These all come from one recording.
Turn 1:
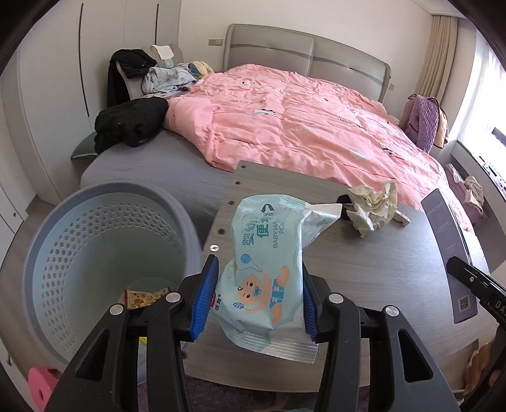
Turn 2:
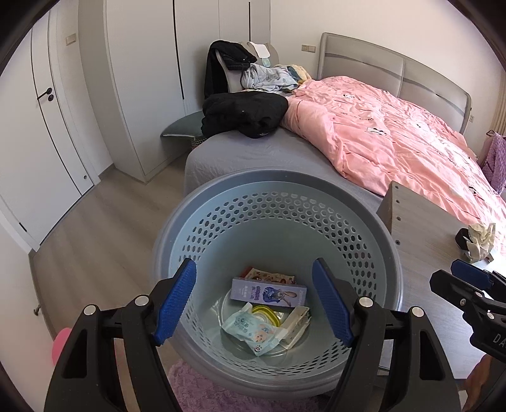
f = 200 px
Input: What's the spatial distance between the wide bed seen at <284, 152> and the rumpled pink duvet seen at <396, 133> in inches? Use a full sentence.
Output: The distance separating the wide bed seen at <284, 152> and the rumpled pink duvet seen at <396, 133> is roughly 24.7 inches.
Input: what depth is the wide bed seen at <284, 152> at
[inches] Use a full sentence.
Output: The wide bed seen at <284, 152> is at a depth of 23.2 inches.
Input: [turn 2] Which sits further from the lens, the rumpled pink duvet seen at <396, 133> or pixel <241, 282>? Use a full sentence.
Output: Given pixel <241, 282> and the rumpled pink duvet seen at <396, 133>, the farther one from the lens is the rumpled pink duvet seen at <396, 133>.
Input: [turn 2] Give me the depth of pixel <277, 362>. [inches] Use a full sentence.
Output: The estimated depth of pixel <277, 362> from the camera is 12.1 inches.
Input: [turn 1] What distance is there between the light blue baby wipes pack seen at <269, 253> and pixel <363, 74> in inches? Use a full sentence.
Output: The Euclidean distance from the light blue baby wipes pack seen at <269, 253> to pixel <363, 74> measures 93.4 inches.
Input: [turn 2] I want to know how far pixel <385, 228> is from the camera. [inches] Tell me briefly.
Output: Measured from the camera, pixel <385, 228> is 7.8 inches away.
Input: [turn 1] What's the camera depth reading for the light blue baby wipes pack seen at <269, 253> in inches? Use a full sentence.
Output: The light blue baby wipes pack seen at <269, 253> lies at roughly 3.8 inches from the camera.
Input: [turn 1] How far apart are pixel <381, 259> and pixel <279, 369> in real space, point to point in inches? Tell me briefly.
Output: Straight-line distance, pixel <381, 259> to pixel <279, 369>: 7.7 inches.
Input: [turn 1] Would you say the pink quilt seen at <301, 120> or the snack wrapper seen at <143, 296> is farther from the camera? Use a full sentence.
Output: Comparing how far the pink quilt seen at <301, 120> and the snack wrapper seen at <143, 296> are from the camera, the farther is the pink quilt.
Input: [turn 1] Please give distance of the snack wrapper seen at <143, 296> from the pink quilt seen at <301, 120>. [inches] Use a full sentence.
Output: Measured in 3D, the distance from the snack wrapper seen at <143, 296> to the pink quilt seen at <301, 120> is 30.3 inches.
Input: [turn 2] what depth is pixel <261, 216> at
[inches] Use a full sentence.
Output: Seen from the camera, pixel <261, 216> lies at a depth of 12.2 inches.
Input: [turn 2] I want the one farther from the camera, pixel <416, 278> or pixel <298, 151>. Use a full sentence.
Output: Between pixel <298, 151> and pixel <416, 278>, the one that lies farther from the camera is pixel <298, 151>.
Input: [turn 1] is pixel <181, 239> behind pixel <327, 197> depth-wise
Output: No.
